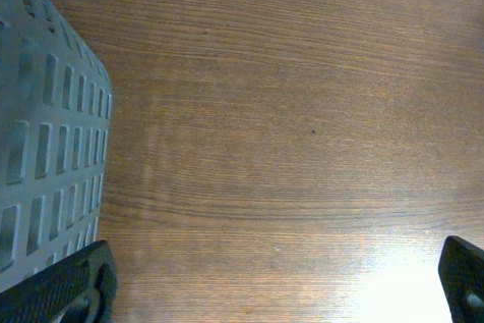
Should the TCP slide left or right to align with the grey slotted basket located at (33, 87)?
left
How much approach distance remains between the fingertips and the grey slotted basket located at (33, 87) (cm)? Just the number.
7
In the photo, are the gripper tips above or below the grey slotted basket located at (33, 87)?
below
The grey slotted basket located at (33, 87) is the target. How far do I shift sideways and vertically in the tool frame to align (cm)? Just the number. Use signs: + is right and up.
(-11, 3)
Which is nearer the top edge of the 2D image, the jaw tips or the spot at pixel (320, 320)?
the jaw tips
